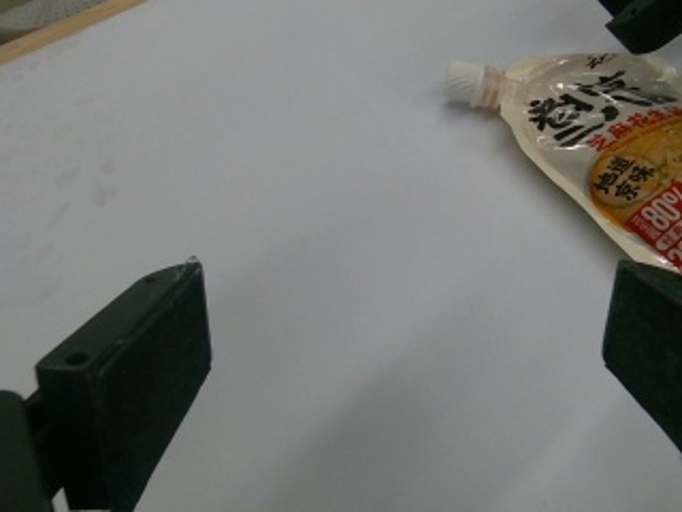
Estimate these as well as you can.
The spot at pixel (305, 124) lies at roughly 24 centimetres from the camera.
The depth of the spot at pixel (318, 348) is 16 centimetres.
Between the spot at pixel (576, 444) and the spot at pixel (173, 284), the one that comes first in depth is the spot at pixel (173, 284).
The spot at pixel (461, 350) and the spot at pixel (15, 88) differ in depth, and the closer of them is the spot at pixel (461, 350).
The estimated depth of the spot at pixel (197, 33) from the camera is 31 centimetres.
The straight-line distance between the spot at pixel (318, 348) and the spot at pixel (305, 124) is 13 centimetres.
